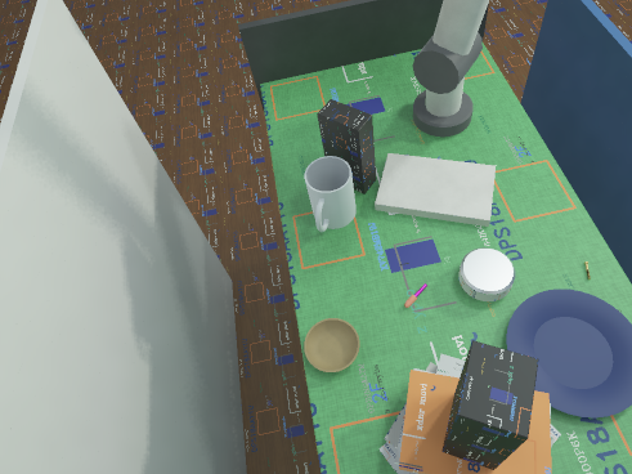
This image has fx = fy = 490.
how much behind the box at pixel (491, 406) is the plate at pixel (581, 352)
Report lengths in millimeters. Approximately 274mm
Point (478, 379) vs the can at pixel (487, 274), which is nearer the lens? Point (478, 379)
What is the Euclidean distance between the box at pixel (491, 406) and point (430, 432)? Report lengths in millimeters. Approximately 196mm
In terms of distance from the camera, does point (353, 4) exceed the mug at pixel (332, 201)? Yes
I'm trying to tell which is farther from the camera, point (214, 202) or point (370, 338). Point (214, 202)
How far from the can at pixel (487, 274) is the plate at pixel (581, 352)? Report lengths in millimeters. Approximately 171mm
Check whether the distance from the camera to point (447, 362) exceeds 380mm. Yes
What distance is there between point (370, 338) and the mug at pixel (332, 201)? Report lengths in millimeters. Approximately 232mm
